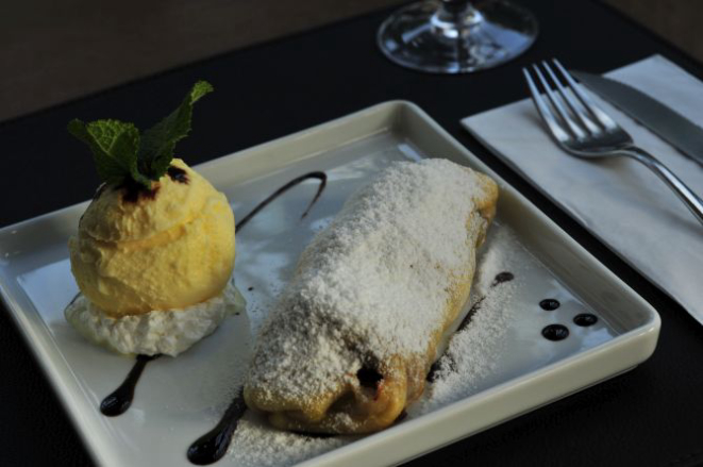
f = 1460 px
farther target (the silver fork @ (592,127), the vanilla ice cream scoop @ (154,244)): silver fork
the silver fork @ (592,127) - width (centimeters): 2.2
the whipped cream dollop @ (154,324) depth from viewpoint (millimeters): 517
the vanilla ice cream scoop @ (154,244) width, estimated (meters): 0.059
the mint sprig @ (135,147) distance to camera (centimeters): 50.7
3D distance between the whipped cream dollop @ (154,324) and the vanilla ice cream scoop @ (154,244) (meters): 0.029
